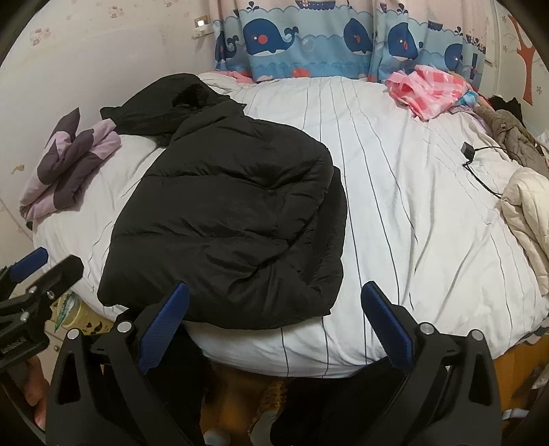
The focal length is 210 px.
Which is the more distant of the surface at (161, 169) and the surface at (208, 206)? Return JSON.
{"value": "surface at (161, 169)"}
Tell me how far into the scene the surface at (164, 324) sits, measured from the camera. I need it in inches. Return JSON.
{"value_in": 3.4}
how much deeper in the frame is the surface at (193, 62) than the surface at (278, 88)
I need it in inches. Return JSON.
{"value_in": 7.1}
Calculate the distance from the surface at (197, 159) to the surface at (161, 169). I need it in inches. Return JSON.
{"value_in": 2.4}
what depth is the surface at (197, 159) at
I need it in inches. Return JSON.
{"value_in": 10.0}
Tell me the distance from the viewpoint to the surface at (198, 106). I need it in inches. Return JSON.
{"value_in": 27.5}
